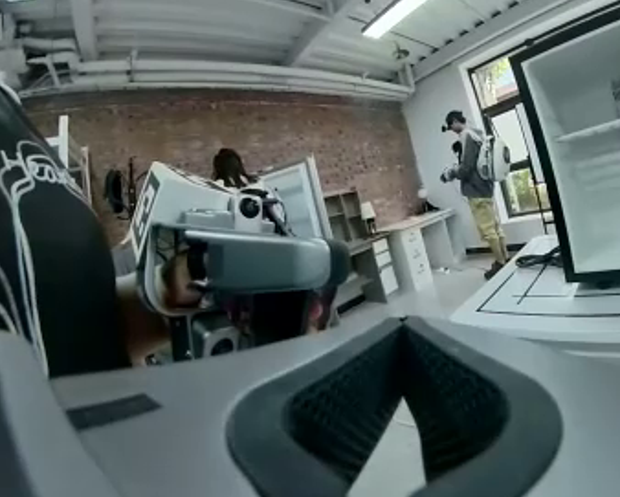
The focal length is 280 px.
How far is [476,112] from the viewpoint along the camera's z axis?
2743 millimetres

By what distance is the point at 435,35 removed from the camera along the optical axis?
8.168 feet

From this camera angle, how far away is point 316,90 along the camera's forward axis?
9.672 feet

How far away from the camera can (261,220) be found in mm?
238

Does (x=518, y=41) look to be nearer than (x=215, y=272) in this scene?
No

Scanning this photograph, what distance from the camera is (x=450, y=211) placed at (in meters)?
3.186

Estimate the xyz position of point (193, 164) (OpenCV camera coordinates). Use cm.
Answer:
(-109.5, -72.0, 255.2)

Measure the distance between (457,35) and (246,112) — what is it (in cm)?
276.3

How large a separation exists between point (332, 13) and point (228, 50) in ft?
3.961

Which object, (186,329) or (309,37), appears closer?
(186,329)

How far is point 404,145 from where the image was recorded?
3709mm

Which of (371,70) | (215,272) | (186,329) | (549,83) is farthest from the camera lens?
(371,70)

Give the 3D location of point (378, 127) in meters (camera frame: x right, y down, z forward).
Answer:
(0.883, -1.666, 3.513)

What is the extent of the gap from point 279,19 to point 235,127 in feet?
3.702

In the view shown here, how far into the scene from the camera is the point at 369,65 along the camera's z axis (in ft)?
10.207

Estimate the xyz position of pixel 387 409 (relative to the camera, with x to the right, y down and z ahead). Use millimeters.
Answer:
(27, 68, 108)

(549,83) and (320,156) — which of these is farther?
(320,156)

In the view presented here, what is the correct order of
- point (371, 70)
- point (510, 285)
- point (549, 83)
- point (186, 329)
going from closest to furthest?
point (186, 329) < point (549, 83) < point (510, 285) < point (371, 70)

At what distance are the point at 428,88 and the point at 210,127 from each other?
9.388ft

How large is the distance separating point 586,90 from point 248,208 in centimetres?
72.2

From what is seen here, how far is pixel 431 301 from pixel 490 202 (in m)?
1.152

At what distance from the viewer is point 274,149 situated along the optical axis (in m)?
2.882

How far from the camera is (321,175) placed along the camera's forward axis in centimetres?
311.3
